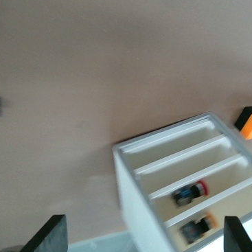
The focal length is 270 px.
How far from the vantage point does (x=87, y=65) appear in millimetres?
470

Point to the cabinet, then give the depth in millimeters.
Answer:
[146,238], 600 millimeters

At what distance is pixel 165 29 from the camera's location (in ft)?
1.56

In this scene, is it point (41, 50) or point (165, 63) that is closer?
point (41, 50)

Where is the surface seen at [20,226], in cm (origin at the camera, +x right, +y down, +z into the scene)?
(-26.8, 25.8, 71.7)

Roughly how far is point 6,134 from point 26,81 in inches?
4.62

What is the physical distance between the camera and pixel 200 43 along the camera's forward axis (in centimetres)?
52.5

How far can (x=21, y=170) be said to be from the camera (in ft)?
1.91

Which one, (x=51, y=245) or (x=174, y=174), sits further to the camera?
(x=174, y=174)

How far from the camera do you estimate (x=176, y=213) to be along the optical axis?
566mm

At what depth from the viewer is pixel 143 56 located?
0.50 m

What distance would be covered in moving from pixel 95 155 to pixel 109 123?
0.327ft

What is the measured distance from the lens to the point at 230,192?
21.16 inches

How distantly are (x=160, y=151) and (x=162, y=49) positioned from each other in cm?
27.6

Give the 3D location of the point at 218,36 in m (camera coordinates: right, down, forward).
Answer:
(0.191, -0.185, 0.531)

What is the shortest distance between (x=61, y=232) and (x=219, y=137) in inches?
22.27

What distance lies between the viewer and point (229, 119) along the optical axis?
765mm

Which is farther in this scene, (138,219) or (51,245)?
(138,219)
